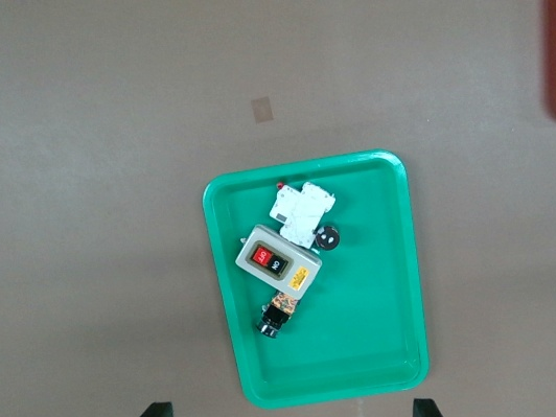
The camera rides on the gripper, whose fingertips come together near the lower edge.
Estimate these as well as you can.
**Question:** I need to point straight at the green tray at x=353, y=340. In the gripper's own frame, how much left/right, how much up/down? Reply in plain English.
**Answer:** Move 0.056 m right and 0.095 m down.

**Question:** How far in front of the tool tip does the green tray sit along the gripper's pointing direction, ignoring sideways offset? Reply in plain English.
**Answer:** 0.409 m forward.

